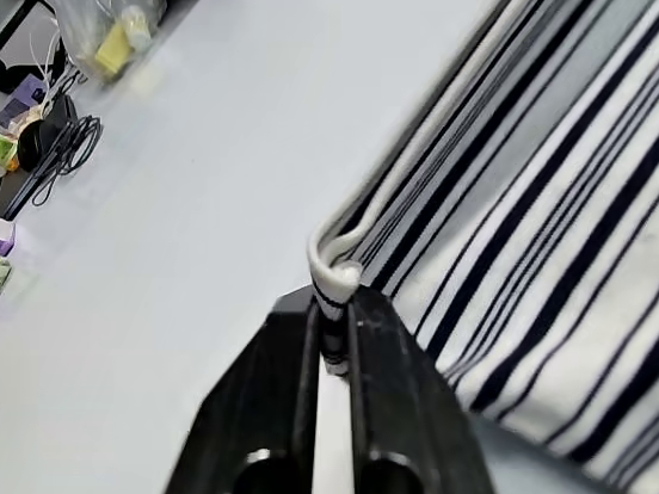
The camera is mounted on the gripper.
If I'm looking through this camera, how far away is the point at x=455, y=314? 10.6 cm
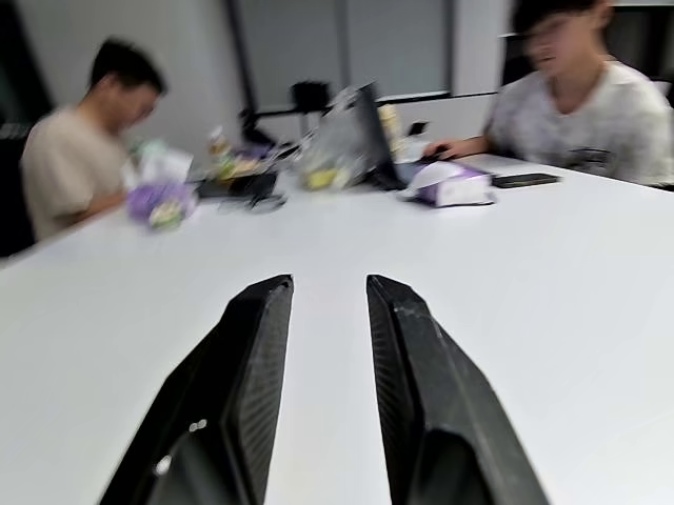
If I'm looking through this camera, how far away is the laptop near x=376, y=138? 78.5 cm
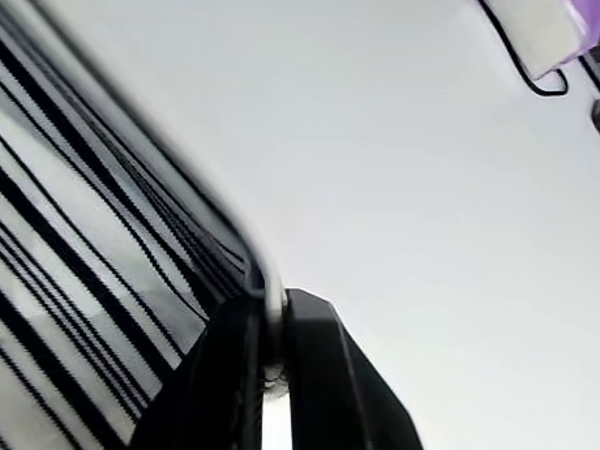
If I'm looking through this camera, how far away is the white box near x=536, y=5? 37.9 cm
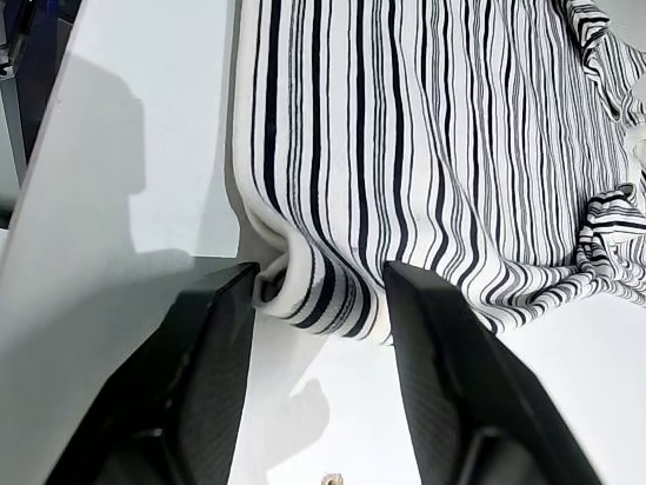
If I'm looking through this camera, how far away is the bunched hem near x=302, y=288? 9.7 cm
